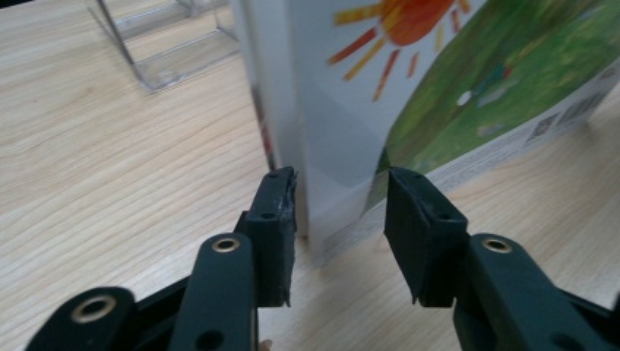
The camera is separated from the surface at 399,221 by 8.4 cm.
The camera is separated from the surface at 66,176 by 17.8 cm.
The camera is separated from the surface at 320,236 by 10.3 cm.
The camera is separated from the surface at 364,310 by 12.2 cm.
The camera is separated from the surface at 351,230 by 11.6 cm.
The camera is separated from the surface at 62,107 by 22.0 cm.
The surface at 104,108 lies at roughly 21.6 cm from the camera.
